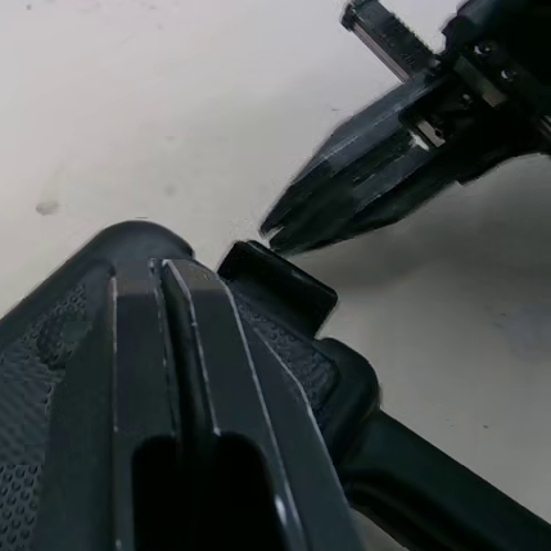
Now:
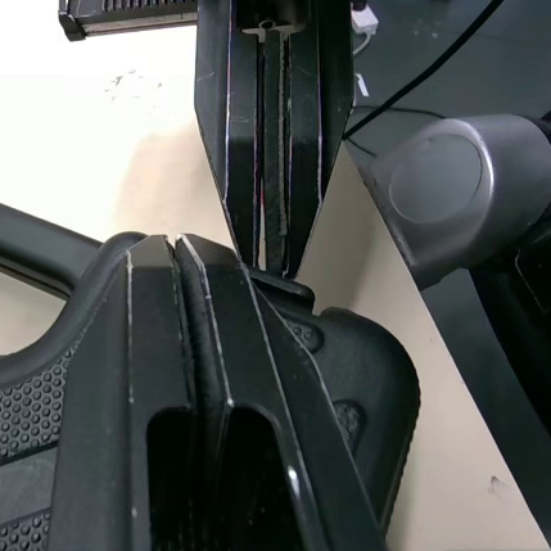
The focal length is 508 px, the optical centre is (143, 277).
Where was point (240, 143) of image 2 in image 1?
moved
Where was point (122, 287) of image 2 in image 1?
on the gripper
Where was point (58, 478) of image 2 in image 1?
on the gripper
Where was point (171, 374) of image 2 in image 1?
on the gripper
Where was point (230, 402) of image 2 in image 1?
on the gripper
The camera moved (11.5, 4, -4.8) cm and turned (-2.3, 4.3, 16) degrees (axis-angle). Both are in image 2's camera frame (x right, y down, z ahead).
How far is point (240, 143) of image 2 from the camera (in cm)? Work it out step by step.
Match in image 1: it moved, so can't triangulate
Estimated depth ≈ 11.2 cm
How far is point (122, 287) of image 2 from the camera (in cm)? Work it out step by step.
Match in image 1: it moves with the camera, so can't triangulate
Estimated depth ≈ 8.1 cm
